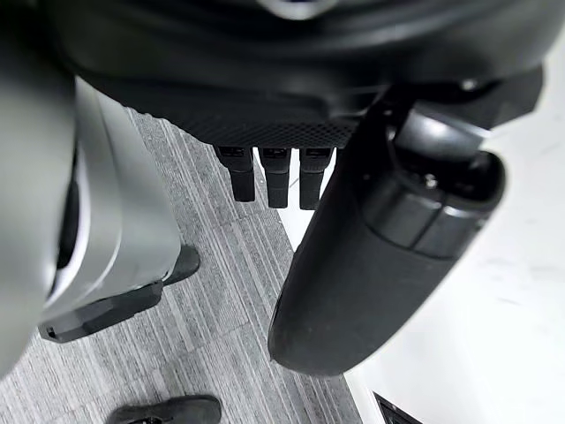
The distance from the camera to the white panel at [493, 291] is 8.3 inches.
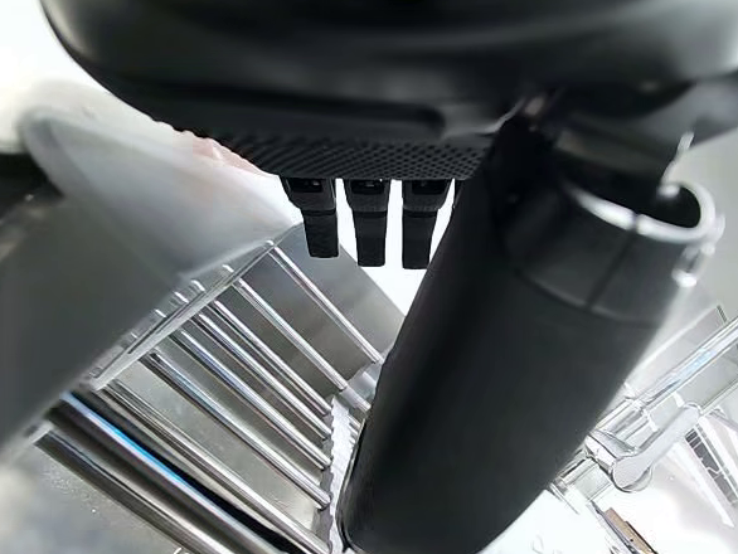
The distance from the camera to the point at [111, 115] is 5.5 inches.
